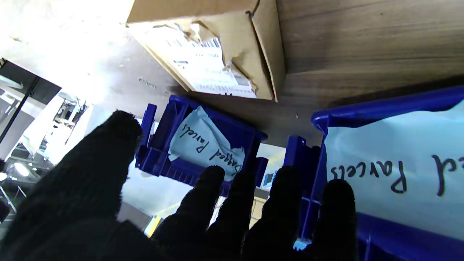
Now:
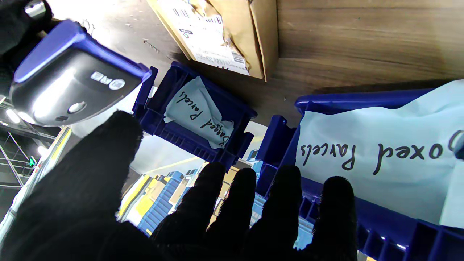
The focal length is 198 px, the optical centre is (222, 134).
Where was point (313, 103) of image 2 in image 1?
[334, 117]
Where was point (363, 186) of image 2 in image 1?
[427, 212]
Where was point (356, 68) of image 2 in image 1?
[380, 71]
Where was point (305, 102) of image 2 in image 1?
[324, 117]
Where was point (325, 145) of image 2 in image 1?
[362, 164]
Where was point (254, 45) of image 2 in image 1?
[260, 64]
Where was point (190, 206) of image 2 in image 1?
on the gripper
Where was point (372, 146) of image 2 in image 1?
[424, 160]
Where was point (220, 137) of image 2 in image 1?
[232, 166]
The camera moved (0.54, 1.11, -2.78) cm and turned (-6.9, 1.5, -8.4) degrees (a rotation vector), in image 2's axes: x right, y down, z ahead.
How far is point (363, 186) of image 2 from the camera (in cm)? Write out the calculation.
Same point in image 1: (427, 212)
Lens distortion: too large to triangulate
Depth: about 16.8 cm
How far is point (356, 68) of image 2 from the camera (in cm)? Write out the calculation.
Same point in image 1: (380, 71)
Lens distortion: small
Corrected for the turn = (380, 71) rotated by (6.9, -1.5, 8.4) degrees = (387, 70)
Parallax in x = 387 - 356 = 31 px
Pixels from centre = 387 - 222 = 165 px
Depth = (focal length * move right - pixels from centre * move ahead) / parallax = (198 * 0.54 - 165 * (-2.78)) / 31 = (106.92 - (-458.7)) / 31 = 565.62 / 31 = 18.2 cm
